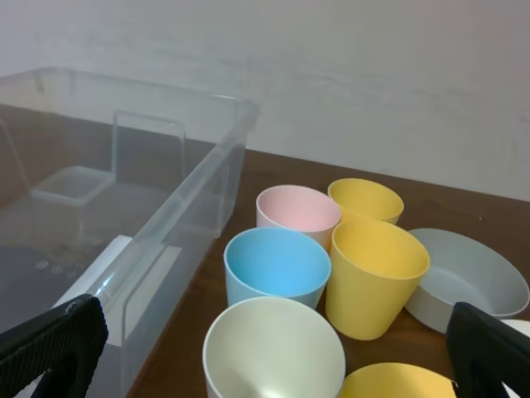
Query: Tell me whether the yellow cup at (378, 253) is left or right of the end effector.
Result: Right.
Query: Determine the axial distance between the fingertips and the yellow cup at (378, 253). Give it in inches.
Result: 7.9 in.
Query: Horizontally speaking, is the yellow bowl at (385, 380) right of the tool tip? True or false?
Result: True.
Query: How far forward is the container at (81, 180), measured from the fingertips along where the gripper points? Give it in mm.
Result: 356 mm.
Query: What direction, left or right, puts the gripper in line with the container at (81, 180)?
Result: Left.
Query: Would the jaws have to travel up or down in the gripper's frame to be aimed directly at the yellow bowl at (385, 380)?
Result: Down.
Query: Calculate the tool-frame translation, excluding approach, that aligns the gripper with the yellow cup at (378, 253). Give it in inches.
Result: Right 3.8 in, down 4.3 in.
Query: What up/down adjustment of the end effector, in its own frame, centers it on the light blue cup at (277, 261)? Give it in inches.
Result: Down 3.9 in.
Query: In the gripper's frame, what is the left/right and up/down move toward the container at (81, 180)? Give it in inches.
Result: Left 9.8 in, down 4.0 in.
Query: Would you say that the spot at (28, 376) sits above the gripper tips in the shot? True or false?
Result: False.
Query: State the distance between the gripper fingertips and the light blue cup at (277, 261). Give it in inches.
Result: 8.0 in.
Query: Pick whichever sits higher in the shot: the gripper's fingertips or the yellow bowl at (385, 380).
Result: The gripper's fingertips.
